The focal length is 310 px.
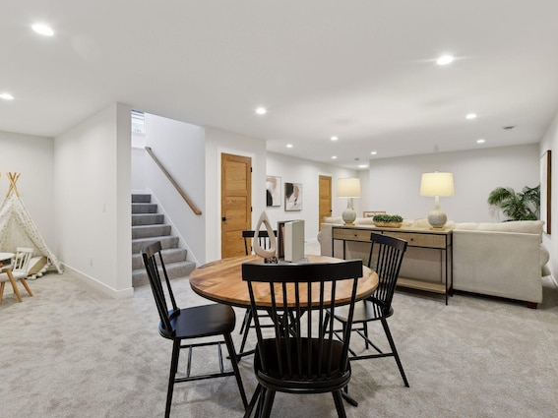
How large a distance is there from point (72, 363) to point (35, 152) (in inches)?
190

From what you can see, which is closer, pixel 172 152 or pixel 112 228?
pixel 112 228

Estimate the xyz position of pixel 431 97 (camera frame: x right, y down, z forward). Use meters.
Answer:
(1.81, -1.32, 3.70)

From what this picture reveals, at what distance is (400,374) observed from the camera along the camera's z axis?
6.88ft

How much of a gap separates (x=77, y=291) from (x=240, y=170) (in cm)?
297

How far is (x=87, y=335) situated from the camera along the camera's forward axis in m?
2.79

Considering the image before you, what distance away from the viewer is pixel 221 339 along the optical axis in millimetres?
2648

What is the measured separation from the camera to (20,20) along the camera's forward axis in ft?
7.03

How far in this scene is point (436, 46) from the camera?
8.17 feet

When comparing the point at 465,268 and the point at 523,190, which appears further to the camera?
the point at 523,190

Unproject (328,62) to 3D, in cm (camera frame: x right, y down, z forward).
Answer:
(44, -131, 280)

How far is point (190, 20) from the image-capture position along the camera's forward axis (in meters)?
2.15

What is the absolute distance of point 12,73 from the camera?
118 inches

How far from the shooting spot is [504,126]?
5.12 meters

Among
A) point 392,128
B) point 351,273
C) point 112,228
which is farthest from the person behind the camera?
point 392,128

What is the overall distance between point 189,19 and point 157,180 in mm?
4292

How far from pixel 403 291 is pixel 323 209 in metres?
5.78

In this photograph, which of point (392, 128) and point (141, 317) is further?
point (392, 128)

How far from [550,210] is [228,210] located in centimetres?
480

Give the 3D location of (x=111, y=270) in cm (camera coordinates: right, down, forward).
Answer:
(-206, 77, 392)

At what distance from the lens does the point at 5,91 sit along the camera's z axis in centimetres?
349

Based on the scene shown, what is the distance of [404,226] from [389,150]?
12.9ft

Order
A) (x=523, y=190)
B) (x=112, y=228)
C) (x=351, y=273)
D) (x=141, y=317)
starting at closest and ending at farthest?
(x=351, y=273)
(x=141, y=317)
(x=112, y=228)
(x=523, y=190)
